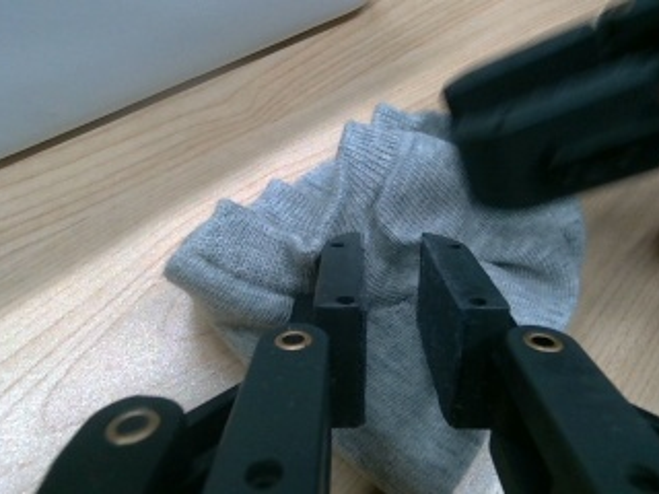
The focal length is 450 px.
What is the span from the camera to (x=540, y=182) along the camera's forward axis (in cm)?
9.9

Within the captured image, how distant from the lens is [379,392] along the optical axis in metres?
0.091

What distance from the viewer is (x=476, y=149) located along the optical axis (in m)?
0.100

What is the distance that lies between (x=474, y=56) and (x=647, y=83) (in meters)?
0.132

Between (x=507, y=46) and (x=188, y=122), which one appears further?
(x=507, y=46)

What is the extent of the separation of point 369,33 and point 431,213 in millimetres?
132

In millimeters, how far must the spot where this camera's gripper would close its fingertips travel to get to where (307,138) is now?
67

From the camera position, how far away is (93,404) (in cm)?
10.1

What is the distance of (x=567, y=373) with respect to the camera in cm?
6.0

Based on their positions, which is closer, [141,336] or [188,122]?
[141,336]

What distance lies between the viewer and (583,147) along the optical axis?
0.092 meters

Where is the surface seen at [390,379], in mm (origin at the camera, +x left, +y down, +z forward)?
(-13, 28, 92)

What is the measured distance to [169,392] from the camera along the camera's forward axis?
104 mm

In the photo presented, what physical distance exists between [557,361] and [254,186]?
104 mm

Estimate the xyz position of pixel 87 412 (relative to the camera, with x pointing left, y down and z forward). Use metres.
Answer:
(0.053, 0.036, 0.099)

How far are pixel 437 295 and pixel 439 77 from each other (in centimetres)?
13.5

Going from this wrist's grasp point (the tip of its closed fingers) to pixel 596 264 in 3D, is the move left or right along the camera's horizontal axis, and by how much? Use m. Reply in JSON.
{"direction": "right", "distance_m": 0.072}

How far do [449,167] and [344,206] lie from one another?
0.084ft

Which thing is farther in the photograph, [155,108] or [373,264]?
[155,108]

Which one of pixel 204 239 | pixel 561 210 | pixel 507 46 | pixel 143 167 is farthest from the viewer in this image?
pixel 507 46

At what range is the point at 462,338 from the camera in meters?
0.072

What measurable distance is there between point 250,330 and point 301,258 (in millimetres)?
19

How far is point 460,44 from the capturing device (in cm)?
20.6

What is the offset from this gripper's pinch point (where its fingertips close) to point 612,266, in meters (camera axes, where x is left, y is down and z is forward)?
(-0.078, -0.001, 0.028)

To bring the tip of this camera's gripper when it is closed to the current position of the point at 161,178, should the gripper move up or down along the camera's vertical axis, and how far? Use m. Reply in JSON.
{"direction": "up", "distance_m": 0.029}

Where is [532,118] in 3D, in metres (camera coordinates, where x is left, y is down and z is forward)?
(-0.042, -0.027, 0.091)

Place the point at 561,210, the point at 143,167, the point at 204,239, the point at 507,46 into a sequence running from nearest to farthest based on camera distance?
the point at 204,239
the point at 561,210
the point at 143,167
the point at 507,46
